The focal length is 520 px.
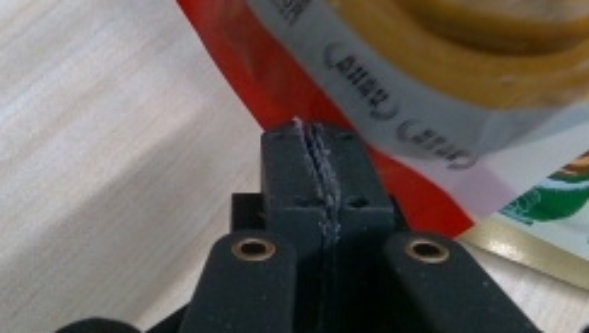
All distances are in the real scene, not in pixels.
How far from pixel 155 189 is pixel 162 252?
17mm

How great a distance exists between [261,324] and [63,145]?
0.098 meters

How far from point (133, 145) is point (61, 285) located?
0.131 ft

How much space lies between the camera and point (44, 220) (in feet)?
0.416

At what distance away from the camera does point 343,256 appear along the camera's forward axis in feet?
0.247

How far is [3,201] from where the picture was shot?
0.409 ft

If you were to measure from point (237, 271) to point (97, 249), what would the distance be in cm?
7.9

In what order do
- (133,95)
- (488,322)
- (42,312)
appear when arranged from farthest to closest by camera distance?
(133,95)
(42,312)
(488,322)

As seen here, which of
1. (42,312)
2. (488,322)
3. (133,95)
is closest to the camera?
(488,322)

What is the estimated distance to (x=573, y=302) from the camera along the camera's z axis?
6.86 inches

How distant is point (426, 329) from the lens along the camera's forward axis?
5.7 cm

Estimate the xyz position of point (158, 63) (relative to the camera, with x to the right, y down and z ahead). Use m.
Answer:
(-0.040, -0.030, 0.149)

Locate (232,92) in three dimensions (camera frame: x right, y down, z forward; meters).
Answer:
(-0.019, -0.022, 0.155)

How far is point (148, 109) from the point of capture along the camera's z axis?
144mm

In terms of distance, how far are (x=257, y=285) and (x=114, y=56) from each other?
0.348ft

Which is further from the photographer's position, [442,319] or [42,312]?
[42,312]

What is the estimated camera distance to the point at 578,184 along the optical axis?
173 mm

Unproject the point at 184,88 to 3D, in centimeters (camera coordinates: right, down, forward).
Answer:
(-3.2, -2.3, 15.0)

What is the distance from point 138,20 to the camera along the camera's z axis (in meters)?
0.151

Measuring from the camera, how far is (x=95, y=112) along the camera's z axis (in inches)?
5.46

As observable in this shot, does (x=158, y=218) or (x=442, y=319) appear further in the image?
(x=158, y=218)

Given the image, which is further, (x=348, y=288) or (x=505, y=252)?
(x=505, y=252)

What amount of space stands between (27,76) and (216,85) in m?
0.052
